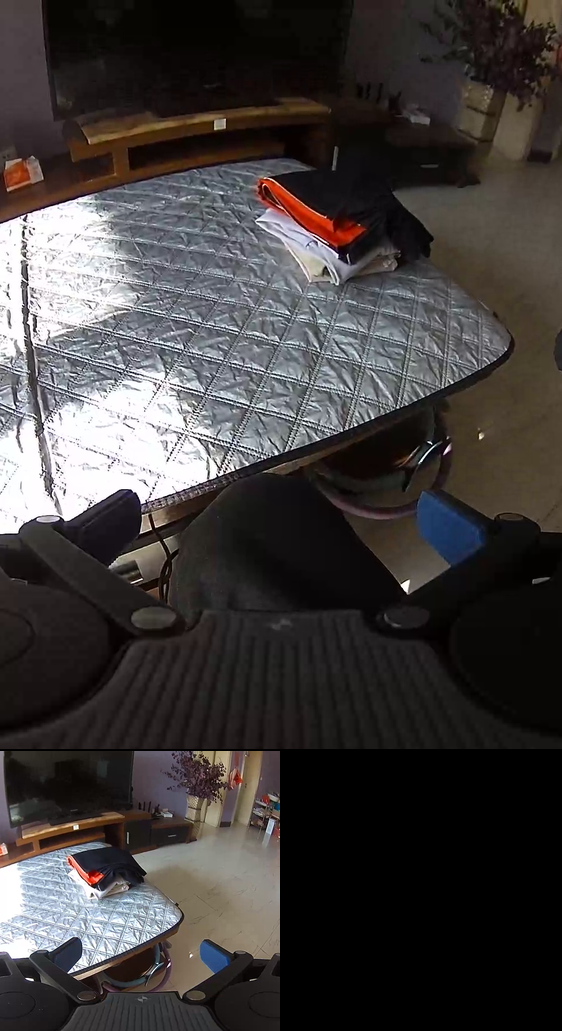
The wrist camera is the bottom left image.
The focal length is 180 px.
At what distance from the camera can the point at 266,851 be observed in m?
2.31

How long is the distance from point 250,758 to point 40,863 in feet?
14.63

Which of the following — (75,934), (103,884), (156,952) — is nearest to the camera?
(75,934)

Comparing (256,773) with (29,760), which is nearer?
(29,760)

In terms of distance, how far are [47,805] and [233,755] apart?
3.02 meters

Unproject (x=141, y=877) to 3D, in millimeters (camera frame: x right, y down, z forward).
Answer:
(6, -46, 625)

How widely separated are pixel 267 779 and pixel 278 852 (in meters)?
2.27

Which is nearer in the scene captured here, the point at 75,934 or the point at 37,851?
the point at 75,934

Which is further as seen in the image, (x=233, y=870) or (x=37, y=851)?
(x=233, y=870)

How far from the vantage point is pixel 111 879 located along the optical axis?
0.55m

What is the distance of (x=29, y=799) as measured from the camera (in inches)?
41.59

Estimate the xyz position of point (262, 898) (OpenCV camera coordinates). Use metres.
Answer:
(1.051, 0.054, 1.331)

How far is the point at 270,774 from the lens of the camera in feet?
9.86

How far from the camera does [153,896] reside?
0.62 meters

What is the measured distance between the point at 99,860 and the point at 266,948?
3.529ft

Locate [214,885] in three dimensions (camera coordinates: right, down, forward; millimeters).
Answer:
(611, -53, 1422)

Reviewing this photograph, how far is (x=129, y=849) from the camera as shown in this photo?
167.6 centimetres

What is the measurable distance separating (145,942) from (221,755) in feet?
10.74

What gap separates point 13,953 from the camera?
1.280 ft

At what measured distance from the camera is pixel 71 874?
1.996 ft

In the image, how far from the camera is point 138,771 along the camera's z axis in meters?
1.63

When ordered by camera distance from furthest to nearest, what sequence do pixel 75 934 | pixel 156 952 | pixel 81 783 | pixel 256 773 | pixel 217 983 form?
pixel 256 773
pixel 81 783
pixel 156 952
pixel 75 934
pixel 217 983

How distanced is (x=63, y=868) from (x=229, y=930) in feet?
3.25
